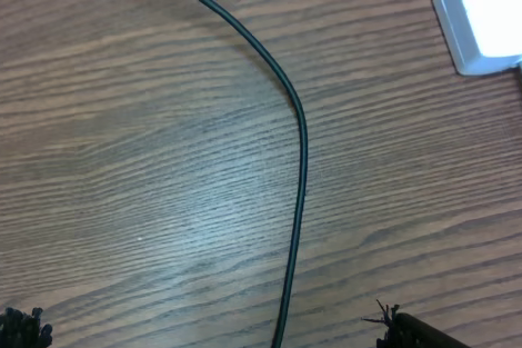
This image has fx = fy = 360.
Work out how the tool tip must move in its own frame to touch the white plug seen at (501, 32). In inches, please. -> right by 6.1, up by 2.9, forward by 5.6
